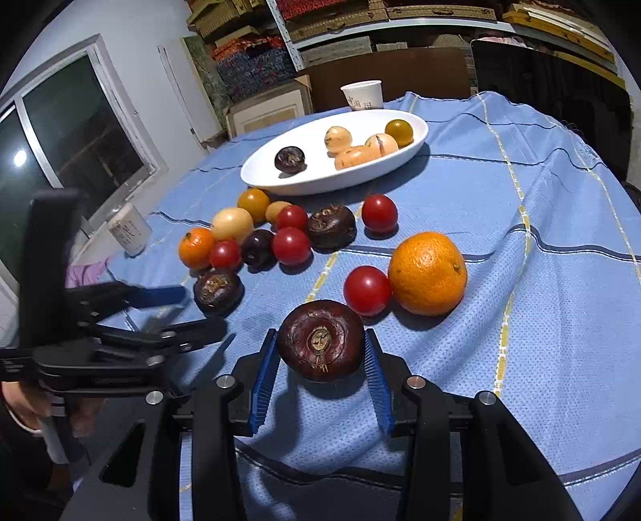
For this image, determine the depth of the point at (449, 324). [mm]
I'd estimate 109 mm.
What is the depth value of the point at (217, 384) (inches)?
The camera is 2.8 in from the point at (217, 384).
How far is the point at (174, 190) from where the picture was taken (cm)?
The point at (174, 190) sits about 47.6 cm away.
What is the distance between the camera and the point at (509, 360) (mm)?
It's about 100 mm away.
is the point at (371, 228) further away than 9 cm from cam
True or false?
true
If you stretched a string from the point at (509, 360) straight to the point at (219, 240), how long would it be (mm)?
It's about 246 mm.
